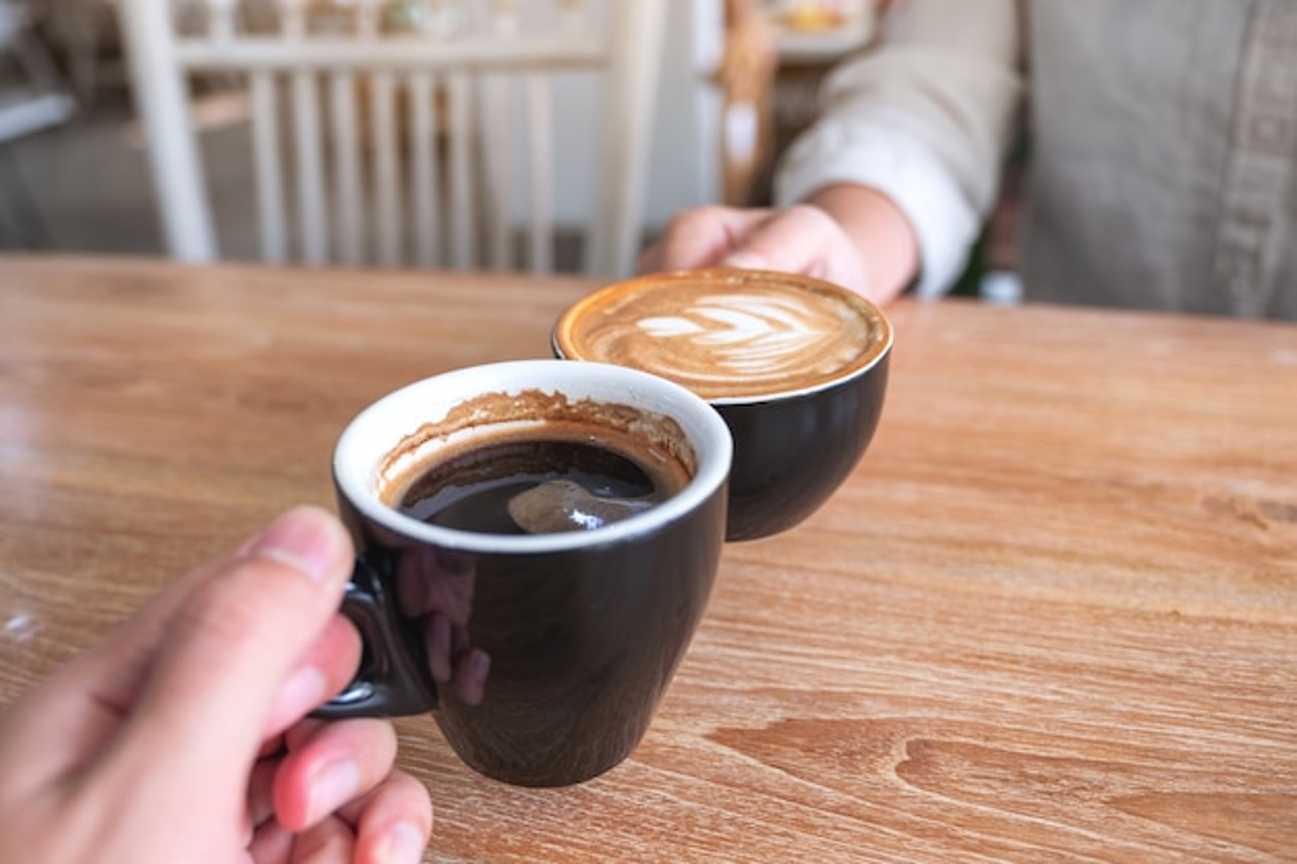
In terms of distance from the camera, does the black coffee exceed the coffee crema near 728,332? no
In terms of distance from the camera, does the dark cup rim near 529,376 exceed the spot at pixel 1003,402? no
In terms of distance from the camera, does the spot at pixel 212,630 exceed the spot at pixel 1179,680? no
Guess how far the spot at pixel 614,682 is from the lens. No need to be exact. Answer in a sentence. Along the camera's viewing axis, the spot at pixel 614,682 is 348 millimeters out.
